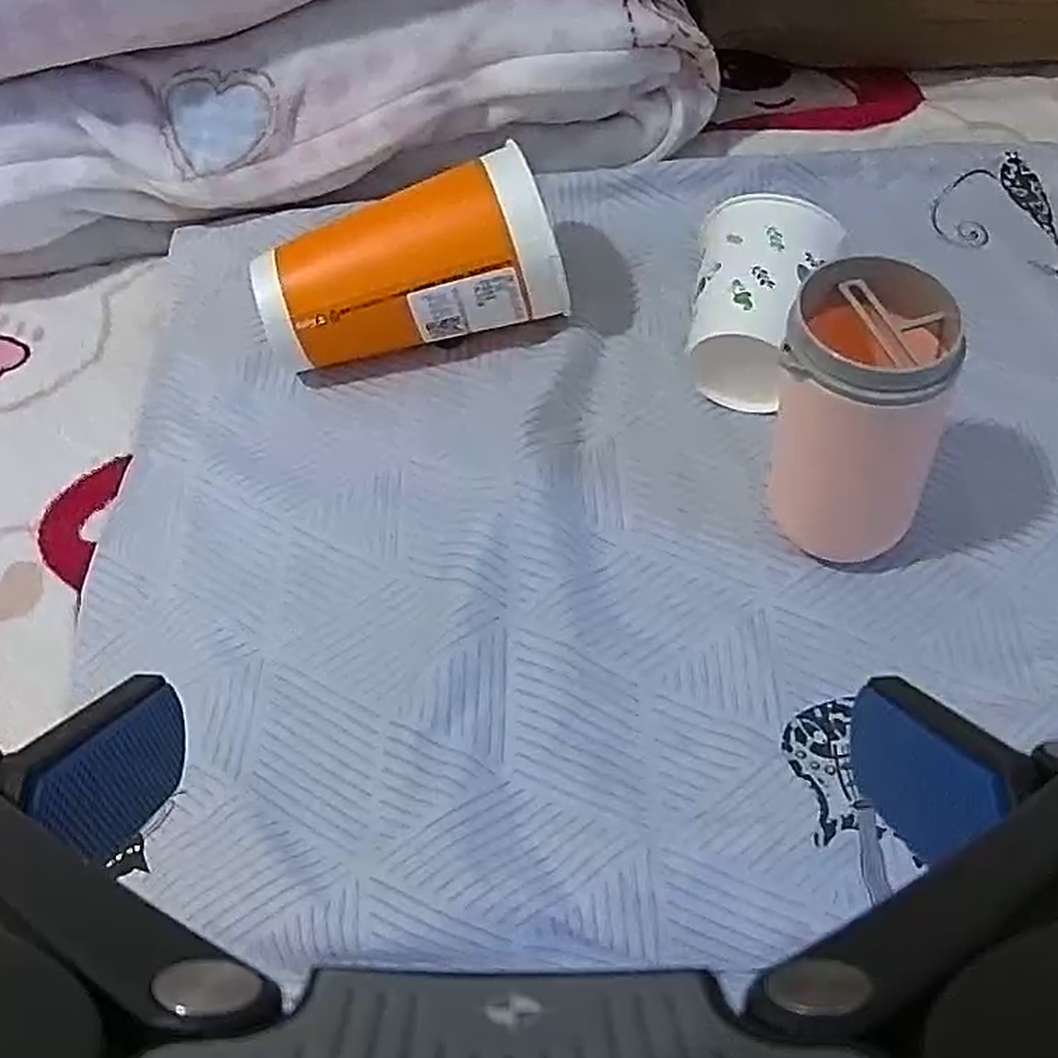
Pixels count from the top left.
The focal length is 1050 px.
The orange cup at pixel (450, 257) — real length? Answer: 139 mm.
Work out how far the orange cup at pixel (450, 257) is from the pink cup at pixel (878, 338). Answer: 202 mm.
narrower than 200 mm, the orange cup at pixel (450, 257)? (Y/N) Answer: Y.
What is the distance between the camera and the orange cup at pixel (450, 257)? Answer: 464 mm.
